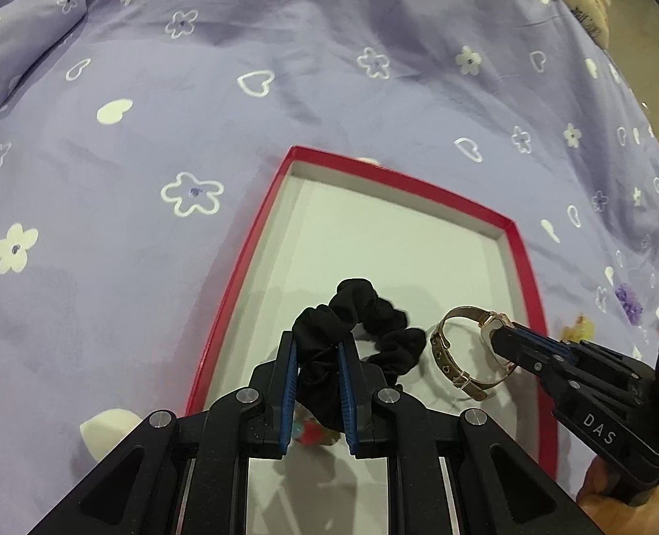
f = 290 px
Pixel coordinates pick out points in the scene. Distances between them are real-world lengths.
Between the point at (333, 239) and the point at (355, 288), what's the distance? Tell me briefly. Answer: Around 67 millimeters.
Does the camera see the point at (429, 353) at a greater distance than the point at (166, 277)? Answer yes or no. Answer: Yes.
Say which is more distant from the camera: the point at (460, 148) or the point at (355, 288). Answer in a sentence. Answer: The point at (460, 148) sits farther back.
Which is at less depth: the point at (311, 451) or the point at (333, 239)? Answer in a sentence. Answer: That's the point at (311, 451).
